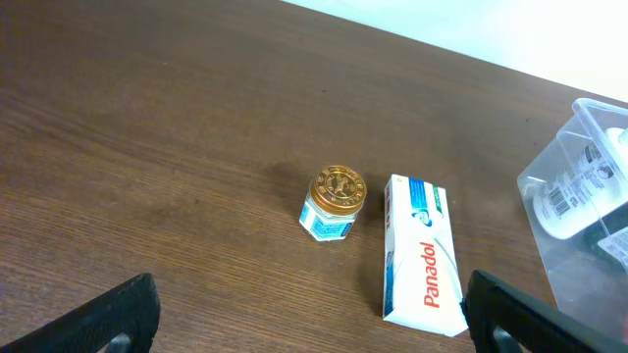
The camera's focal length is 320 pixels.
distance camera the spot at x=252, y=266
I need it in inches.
9.0
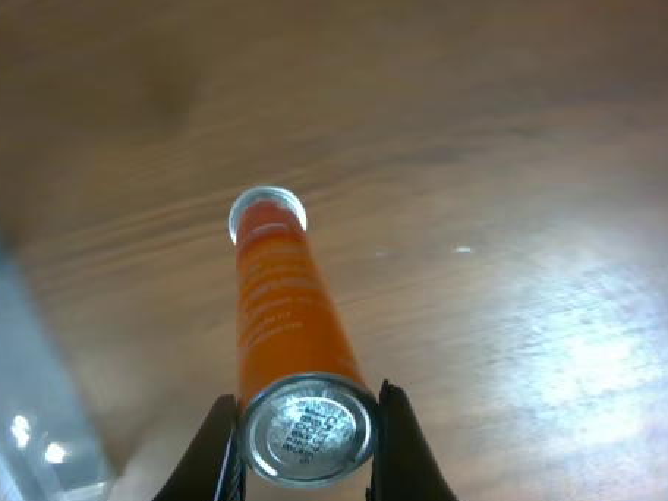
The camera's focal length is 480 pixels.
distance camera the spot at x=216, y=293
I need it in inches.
13.0
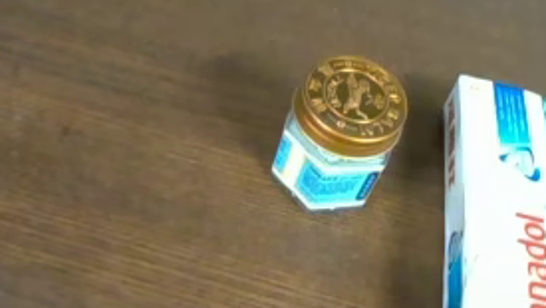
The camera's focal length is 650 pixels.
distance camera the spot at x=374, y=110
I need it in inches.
8.8
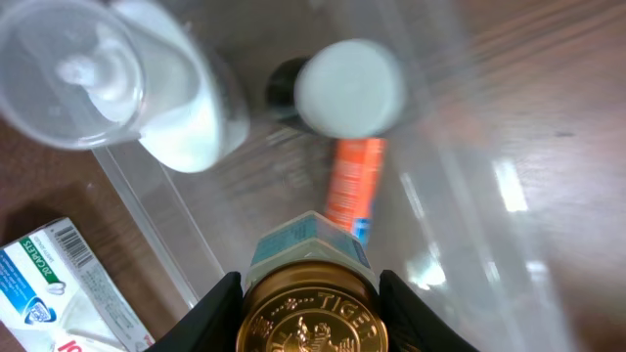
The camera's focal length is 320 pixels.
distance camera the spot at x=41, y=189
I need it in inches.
7.8
